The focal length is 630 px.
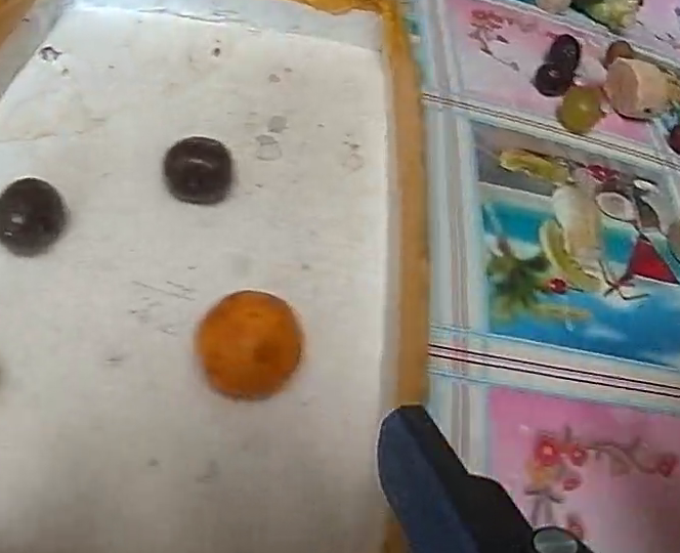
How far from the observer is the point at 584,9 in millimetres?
435

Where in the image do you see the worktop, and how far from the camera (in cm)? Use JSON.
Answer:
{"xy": [576, 440], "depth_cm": 21.0}

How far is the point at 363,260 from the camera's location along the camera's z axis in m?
0.24

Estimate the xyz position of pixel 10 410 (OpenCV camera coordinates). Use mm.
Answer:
(-98, 42, 170)

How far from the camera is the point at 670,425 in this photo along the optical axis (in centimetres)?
22.2

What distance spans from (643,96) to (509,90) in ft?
0.28

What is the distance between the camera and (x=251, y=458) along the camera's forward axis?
181mm

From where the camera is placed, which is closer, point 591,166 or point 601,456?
point 601,456

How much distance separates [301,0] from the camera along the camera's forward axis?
0.30 m

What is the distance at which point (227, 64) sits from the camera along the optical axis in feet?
0.97

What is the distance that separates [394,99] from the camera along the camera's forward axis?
272 millimetres

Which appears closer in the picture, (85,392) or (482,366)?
(85,392)

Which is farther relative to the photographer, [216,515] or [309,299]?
[309,299]

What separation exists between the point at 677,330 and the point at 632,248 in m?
0.04

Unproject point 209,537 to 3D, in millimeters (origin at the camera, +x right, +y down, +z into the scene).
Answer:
(-33, 73, 163)

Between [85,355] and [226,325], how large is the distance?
0.05m

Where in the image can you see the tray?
(404, 113)

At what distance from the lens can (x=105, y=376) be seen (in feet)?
0.61

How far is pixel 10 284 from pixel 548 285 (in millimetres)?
208
